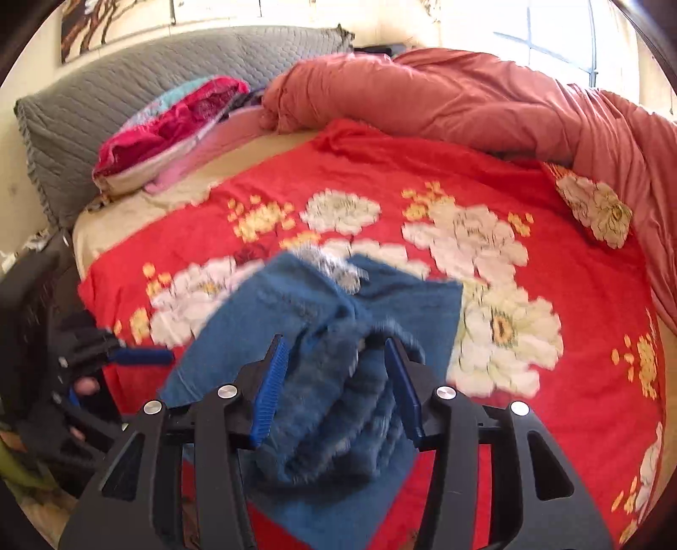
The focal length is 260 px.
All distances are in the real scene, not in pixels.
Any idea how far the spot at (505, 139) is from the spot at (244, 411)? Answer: Approximately 56 cm.
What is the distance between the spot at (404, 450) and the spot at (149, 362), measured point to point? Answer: 21 cm or so.
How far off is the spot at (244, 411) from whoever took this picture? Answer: Around 7 cm.
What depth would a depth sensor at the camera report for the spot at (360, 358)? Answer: The depth is 14 cm.
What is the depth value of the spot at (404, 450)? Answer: Looks like 13 cm.
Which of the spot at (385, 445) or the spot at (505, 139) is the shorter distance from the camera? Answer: That would be the spot at (385, 445).
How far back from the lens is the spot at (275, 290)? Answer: The camera is 20 cm from the spot at (275, 290).
